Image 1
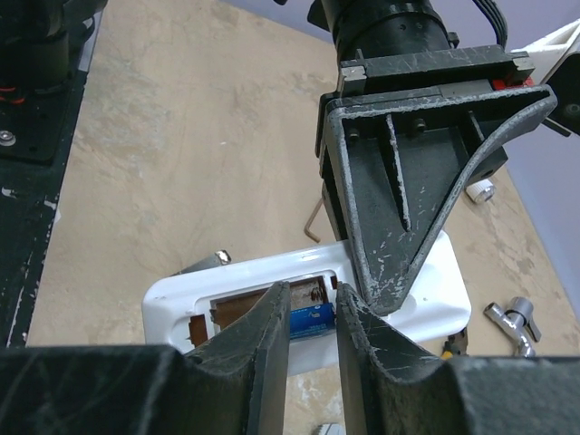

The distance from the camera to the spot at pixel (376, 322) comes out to 9.8 cm.
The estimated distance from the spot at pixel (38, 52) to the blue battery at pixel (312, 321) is 34.3 cm.
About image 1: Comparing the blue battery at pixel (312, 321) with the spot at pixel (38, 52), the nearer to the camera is the blue battery at pixel (312, 321).
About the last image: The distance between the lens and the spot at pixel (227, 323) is 15.1 cm.
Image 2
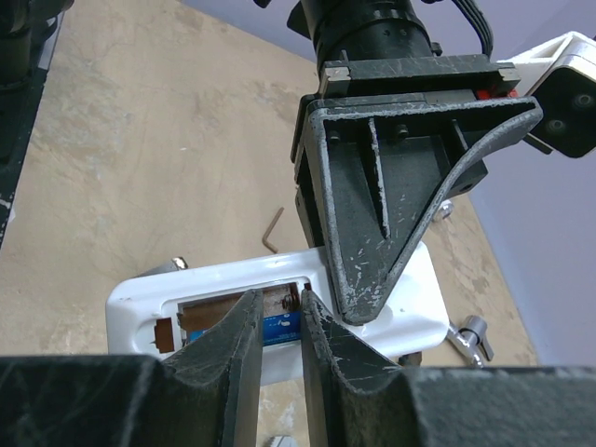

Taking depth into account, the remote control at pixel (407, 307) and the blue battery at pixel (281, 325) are 4.9 cm apart.
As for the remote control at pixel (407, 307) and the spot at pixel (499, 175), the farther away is the spot at pixel (499, 175).
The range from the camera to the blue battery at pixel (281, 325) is 14.9 cm.
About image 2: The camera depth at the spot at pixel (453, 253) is 64.6 cm.
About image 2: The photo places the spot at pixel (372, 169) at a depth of 16.1 cm.
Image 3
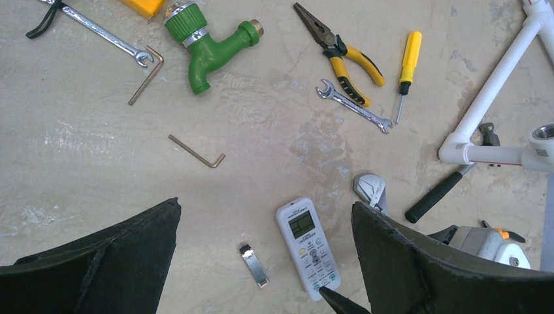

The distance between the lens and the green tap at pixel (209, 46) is 28.8 cm.
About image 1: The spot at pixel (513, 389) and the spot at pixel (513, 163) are 84.3 cm apart.
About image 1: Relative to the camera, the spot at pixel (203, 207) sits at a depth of 39.9 cm.
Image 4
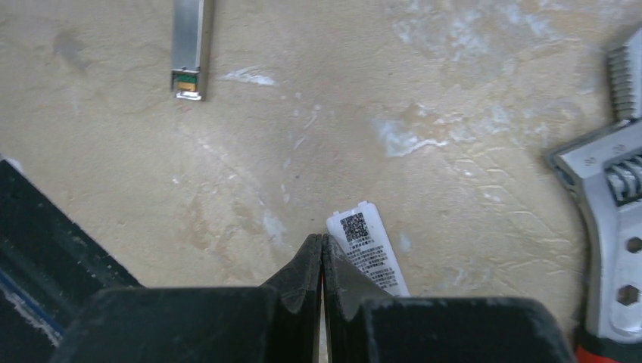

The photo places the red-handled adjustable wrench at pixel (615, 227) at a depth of 12.5 cm.
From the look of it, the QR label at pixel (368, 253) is 15.0 cm from the camera.
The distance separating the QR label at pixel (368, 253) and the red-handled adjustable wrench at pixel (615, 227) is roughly 9.6 cm.
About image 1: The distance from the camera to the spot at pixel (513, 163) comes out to 74.8 cm.
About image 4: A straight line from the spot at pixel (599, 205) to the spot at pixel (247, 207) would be 14.5 cm long.
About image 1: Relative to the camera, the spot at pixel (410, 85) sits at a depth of 16.7 cm.
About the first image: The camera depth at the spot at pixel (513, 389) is 3.0 cm.
